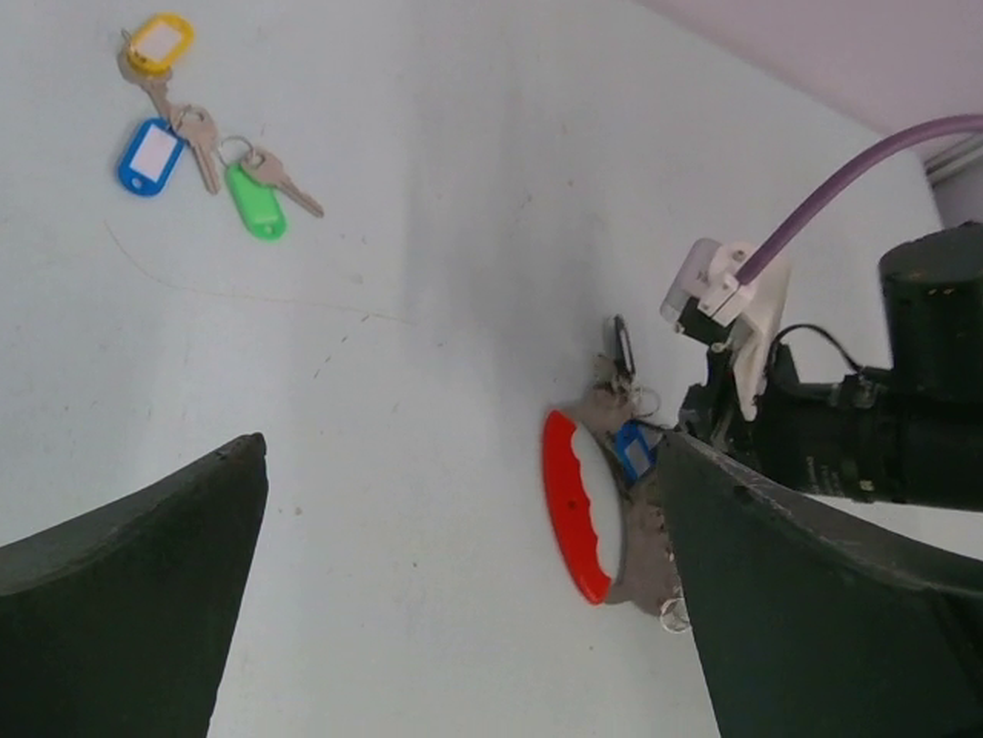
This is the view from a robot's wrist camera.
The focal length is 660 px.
For the small green tag @ 254,196 to be centred across the width of the image, it must move to the right.
Compared with the blue tag @ 154,152, the jaws are further to the right in the image.
